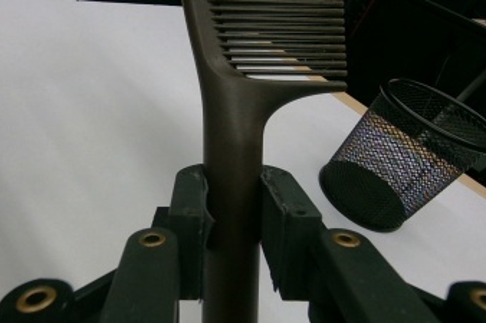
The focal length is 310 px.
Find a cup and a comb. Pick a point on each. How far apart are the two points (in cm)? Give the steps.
Cup: at (420, 137), depth ~ 20.6 cm
Comb: at (268, 46), depth ~ 8.2 cm
Difference in the image plane ~ 12.8 cm
Depth difference = 20.6 - 8.2 = 12.4 cm
Straight-line distance = sqrt(difference in the image plane**2 + depth difference**2) = sqrt(12.8**2 + 12.4**2) = 17.8 cm
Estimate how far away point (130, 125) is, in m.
0.265
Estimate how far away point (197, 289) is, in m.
0.071
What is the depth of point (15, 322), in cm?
5.2
